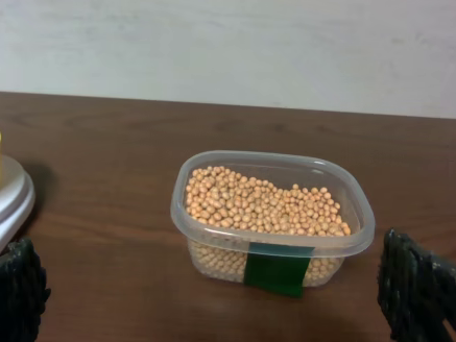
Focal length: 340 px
Suppose the picture is rotated 360 degrees. Which side of the gripper would the beans then be on, right or left?
(A) left (B) right
B
Fill the blank with right or left so the sentence is incorrect for the camera view: 'The gripper is not to the ___ of the beans.'
(A) right (B) left
B
